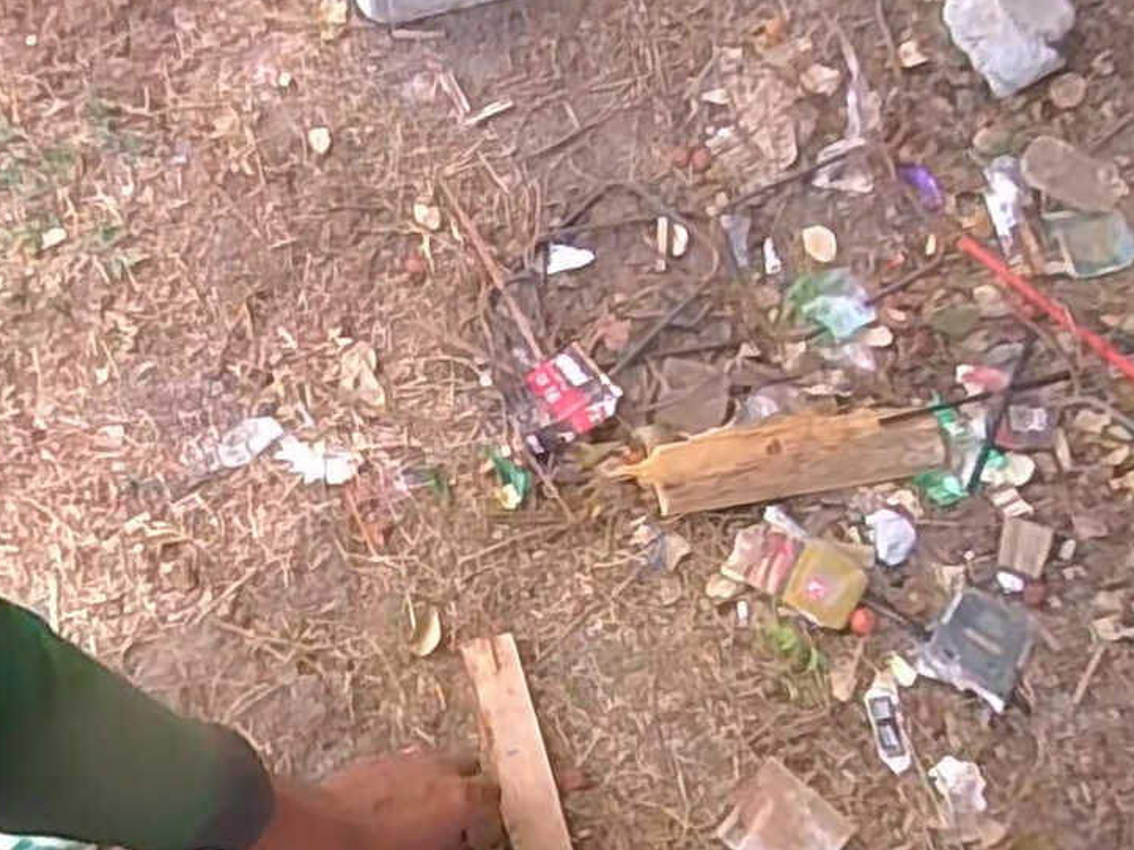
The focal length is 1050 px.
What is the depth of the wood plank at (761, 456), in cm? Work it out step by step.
Edge pixels: (614, 476), (936, 422)
Physical size: about 27.0 cm
Size in the image = sqrt((936 - 614)^2 + (476 - 422)^2) = 326 px
Depth = focal length * physical size / size in the image = 1050 * 27.0 / 326 = 87.0 cm
